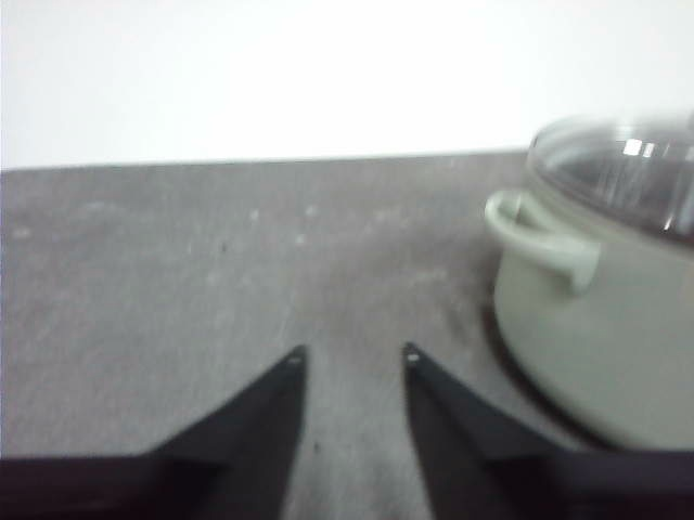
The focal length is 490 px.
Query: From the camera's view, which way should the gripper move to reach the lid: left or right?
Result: Right
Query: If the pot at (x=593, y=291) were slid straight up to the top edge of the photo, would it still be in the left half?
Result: No
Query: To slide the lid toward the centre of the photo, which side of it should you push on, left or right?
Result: Right
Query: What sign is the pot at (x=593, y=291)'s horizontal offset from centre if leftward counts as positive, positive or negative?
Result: Negative
